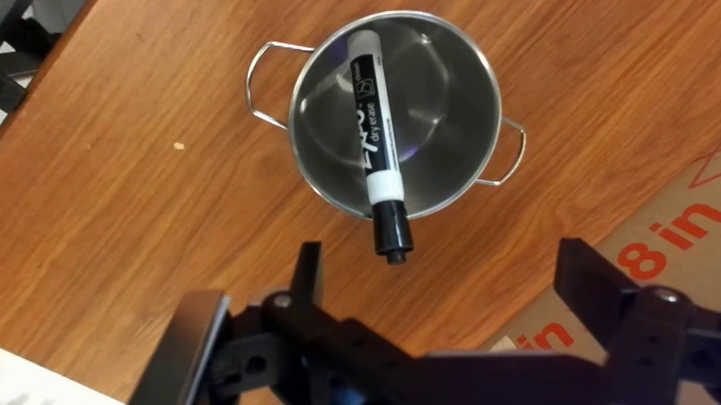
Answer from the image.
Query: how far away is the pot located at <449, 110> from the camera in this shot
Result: Around 24.3 centimetres.
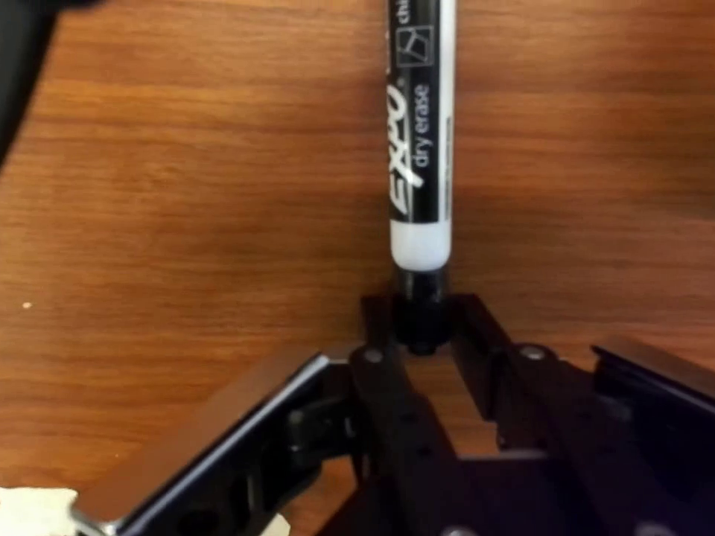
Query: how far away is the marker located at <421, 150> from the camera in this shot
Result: Around 13.7 centimetres.
